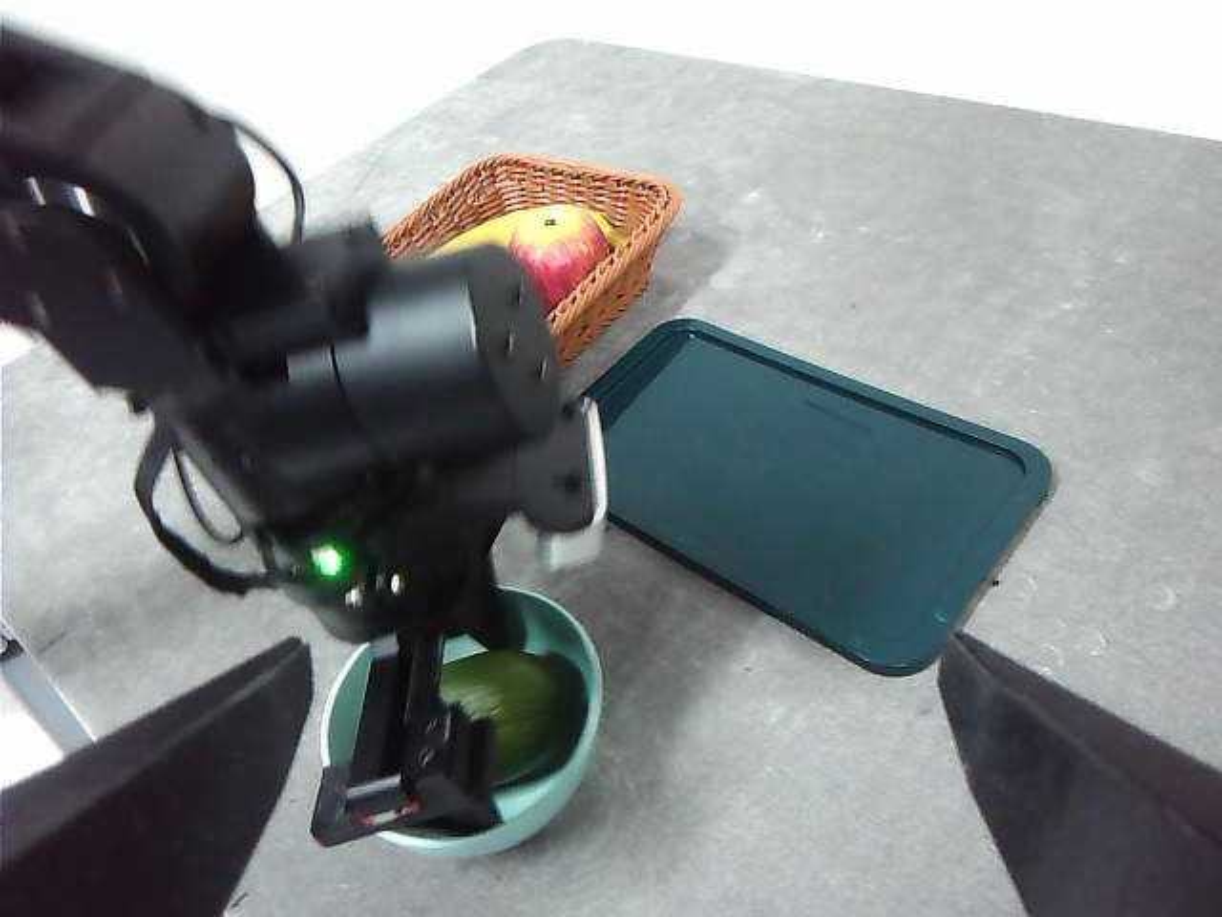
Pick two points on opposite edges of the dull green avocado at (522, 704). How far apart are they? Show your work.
True size ~ 5.3 cm
Endpoints: (491, 650), (553, 759)
Apparent size = sqrt((553 - 491)**2 + (759 - 650)**2) = 125 px
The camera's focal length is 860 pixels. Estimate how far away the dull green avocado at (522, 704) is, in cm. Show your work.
Distance from the camera = focal length * true size / apparent size = 860 * 5.3 / 125 = 36.5 cm
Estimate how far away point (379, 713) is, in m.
0.304
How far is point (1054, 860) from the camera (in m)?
0.095
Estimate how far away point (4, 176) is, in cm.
19.3
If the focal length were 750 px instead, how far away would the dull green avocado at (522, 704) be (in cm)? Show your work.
Distance from the camera = focal length * true size / apparent size = 750 * 5.3 / 125 = 31.8 cm
